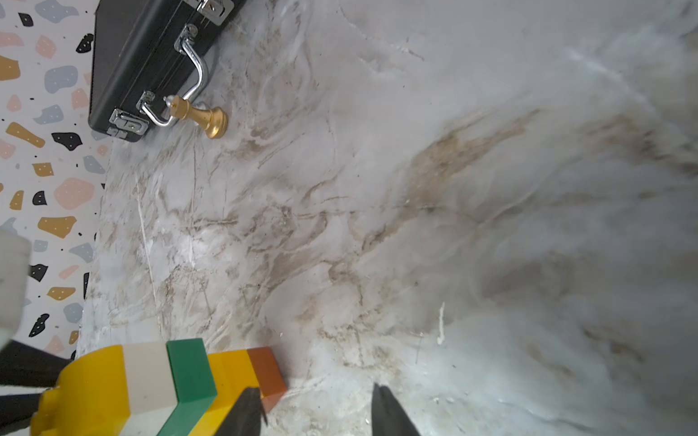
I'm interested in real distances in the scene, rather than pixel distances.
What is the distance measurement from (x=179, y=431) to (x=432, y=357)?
13.1cm

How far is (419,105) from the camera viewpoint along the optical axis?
0.17 meters

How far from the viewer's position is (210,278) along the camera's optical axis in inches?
10.44

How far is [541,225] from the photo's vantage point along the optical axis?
0.13 m

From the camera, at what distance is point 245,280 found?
23.5 cm

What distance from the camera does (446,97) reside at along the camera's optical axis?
0.16m

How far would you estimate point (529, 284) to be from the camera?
0.13 metres

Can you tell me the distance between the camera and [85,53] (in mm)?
528

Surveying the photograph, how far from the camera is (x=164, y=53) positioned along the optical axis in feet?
1.02

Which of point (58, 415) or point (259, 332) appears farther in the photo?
point (259, 332)

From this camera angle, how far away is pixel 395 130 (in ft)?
0.58

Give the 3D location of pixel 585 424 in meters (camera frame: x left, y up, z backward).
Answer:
(-0.082, -0.068, -0.114)

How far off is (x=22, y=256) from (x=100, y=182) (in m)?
0.65

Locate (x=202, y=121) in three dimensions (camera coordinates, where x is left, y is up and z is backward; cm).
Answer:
(13.7, 8.3, -27.1)

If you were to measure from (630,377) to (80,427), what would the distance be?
0.20 metres

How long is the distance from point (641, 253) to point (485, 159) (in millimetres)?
61

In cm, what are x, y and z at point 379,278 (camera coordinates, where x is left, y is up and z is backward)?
(-1.6, -3.1, -16.8)

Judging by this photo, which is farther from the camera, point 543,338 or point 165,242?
point 165,242

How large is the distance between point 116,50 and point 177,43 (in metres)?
0.09

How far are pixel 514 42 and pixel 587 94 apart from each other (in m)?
0.04

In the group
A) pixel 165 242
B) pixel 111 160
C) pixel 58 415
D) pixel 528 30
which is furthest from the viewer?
pixel 111 160

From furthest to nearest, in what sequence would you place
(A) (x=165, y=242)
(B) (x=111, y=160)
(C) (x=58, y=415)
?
(B) (x=111, y=160) > (A) (x=165, y=242) > (C) (x=58, y=415)

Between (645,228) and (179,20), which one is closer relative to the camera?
(645,228)
